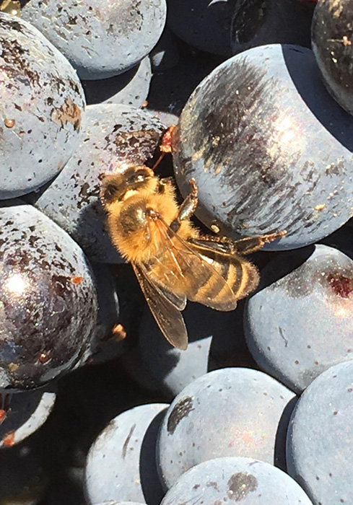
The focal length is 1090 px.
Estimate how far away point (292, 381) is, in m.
0.082
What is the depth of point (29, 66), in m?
0.074
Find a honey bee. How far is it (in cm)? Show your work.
Location: (174, 249)
Endpoints: (107, 175), (229, 309)
Size in the image = √((229 - 107)² + (309 - 175)²) = 181 px
True size ≈ 1.3 cm
Depth = focal length × true size / size in the image = 1090 × 1.3 / 181 = 7.8 cm
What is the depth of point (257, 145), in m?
0.071
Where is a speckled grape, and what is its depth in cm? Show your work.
Location: (86, 169)
Endpoints: (70, 234), (129, 107)
Size in the image = √((129 - 70)² + (234 - 107)²) = 140 px
True size ≈ 1.0 cm
Depth = focal length × true size / size in the image = 1090 × 1.0 / 140 = 7.8 cm
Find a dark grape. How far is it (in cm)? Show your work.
Location: (224, 421)
Endpoints: (157, 447), (293, 394)
Size in the image = √((293 - 157)² + (447 - 394)²) = 146 px
True size ≈ 1.1 cm
Depth = focal length × true size / size in the image = 1090 × 1.1 / 146 = 8.2 cm
